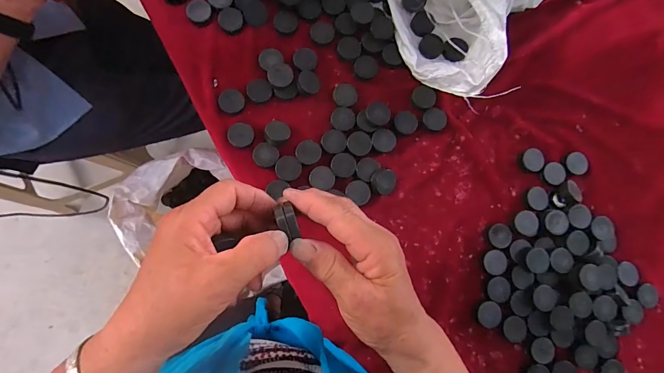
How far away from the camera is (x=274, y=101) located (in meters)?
0.459

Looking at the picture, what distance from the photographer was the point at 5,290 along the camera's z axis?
104.2 cm

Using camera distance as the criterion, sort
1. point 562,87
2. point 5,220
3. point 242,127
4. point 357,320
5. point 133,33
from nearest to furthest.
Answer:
point 357,320 → point 242,127 → point 562,87 → point 133,33 → point 5,220

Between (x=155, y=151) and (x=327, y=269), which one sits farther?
(x=155, y=151)

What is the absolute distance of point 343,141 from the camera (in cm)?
45.4

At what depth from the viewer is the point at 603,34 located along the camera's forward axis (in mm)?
529

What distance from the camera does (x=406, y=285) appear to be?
0.245 m

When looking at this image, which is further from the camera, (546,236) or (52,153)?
(52,153)

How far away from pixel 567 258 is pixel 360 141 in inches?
12.24

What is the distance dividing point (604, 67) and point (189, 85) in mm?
601

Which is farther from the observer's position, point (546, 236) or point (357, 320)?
point (546, 236)

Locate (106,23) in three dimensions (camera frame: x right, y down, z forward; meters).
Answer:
(-0.438, -0.317, 0.661)

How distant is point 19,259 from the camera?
1.054m

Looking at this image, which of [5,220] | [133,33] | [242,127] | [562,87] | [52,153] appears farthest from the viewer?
[5,220]

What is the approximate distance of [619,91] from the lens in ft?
1.659

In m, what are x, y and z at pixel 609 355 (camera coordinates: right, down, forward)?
(0.365, 0.222, 0.448)

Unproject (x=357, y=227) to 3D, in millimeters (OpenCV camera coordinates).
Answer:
(17, 28, 232)

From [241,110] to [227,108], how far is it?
0.057 feet

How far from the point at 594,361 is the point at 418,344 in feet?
1.241

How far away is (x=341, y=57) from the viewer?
1.554 ft

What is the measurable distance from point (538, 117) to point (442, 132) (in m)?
0.147

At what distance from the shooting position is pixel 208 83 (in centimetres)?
45.0

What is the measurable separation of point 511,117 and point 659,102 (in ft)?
0.731
